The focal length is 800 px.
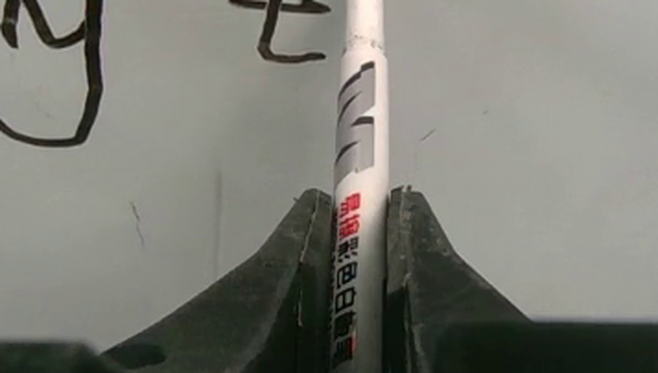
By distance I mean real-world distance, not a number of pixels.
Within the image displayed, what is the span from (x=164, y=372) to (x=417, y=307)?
0.095 feet

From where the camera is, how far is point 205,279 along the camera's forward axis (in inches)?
10.20

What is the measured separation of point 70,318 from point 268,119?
105 mm

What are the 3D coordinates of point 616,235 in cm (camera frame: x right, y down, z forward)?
(9.1, 1.5, 24.8)

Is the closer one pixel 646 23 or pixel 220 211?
pixel 646 23

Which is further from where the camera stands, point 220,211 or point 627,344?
point 220,211

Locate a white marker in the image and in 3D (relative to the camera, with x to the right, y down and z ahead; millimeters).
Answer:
(362, 143), at (6, -8, 138)

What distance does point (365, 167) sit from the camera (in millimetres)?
134

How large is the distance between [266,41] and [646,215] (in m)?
0.129

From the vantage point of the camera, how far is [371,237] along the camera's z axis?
125mm

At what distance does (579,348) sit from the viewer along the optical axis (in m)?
0.034

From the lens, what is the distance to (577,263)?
0.843 feet

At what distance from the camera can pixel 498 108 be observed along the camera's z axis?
0.212m

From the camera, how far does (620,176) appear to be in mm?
230

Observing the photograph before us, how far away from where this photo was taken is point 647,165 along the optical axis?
227 millimetres

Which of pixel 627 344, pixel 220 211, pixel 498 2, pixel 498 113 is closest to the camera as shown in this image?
pixel 627 344

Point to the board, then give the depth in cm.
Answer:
[653, 69], 20.3 cm

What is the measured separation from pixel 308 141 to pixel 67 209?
0.072 meters

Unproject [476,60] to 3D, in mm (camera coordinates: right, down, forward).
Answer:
(38, -33, 202)
